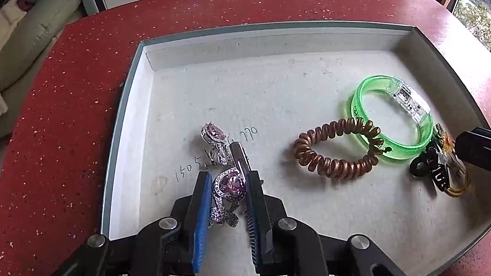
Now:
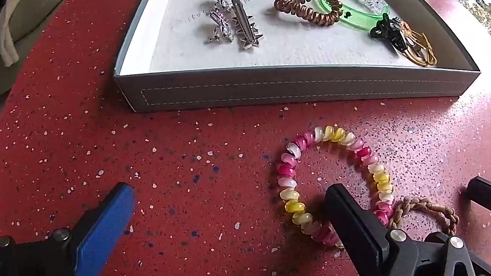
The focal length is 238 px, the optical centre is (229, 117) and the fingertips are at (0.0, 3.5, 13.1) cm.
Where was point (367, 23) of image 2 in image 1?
[408, 155]
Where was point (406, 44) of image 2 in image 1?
[448, 176]
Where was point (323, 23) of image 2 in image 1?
[357, 175]
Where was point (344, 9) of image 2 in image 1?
[385, 144]
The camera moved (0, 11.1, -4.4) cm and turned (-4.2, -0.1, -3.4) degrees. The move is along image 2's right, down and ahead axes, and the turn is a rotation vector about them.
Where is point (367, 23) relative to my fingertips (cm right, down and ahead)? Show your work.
Same point in image 1: (408, 155)
Lens distortion: too large to triangulate
Depth by eye ≈ 17.8 cm
Right of the camera ≈ 12.7 cm
Down from the camera ≈ -8.6 cm
From the fingertips = (right, down, depth) − fingertips = (12.7, -8.6, 17.8) − (0.0, 3.5, 13.1) = (12.7, -12.1, 4.7) cm
Is that point where the fingertips would close? no
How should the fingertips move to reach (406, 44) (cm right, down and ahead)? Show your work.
Same point in image 1: (448, 176)
Lens distortion: too large to triangulate
Depth by eye ≈ 15.7 cm
Right of the camera ≈ 15.4 cm
Down from the camera ≈ -6.3 cm
From the fingertips = (right, down, depth) − fingertips = (15.4, -6.3, 15.7) − (0.0, 3.5, 13.1) = (15.4, -9.8, 2.6) cm
Is that point where the fingertips would close? no
